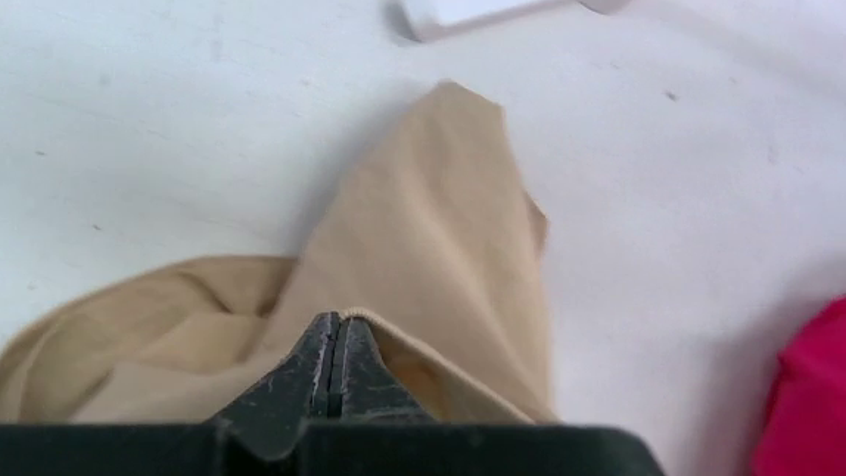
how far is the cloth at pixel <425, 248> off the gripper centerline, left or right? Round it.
Right by 3 cm

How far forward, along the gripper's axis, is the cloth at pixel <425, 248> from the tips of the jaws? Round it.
~10 cm

